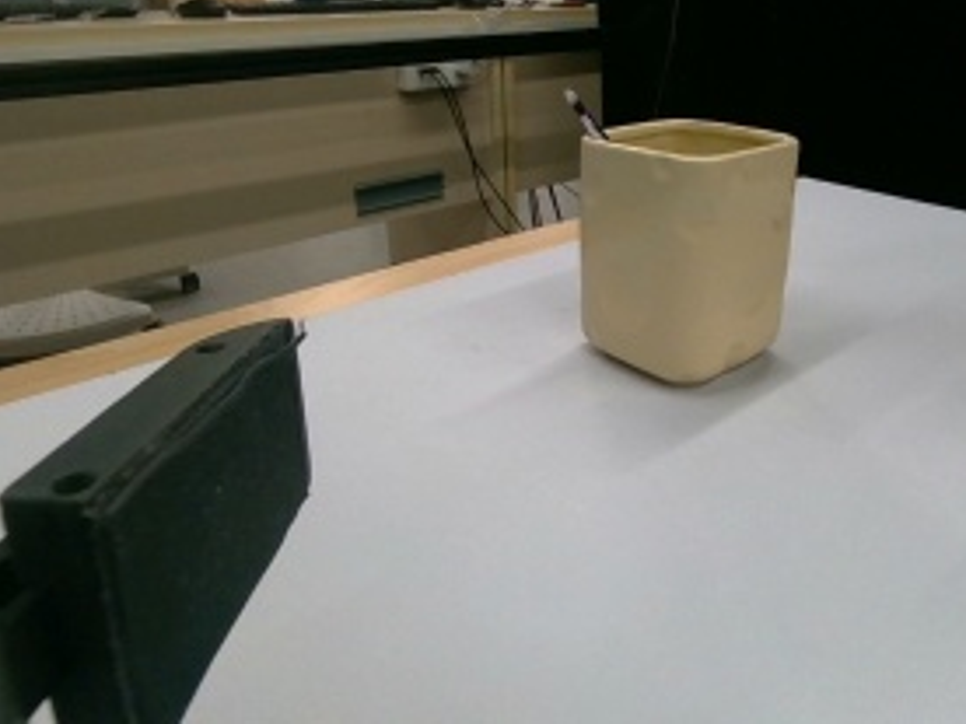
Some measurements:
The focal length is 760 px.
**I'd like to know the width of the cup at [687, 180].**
97 mm

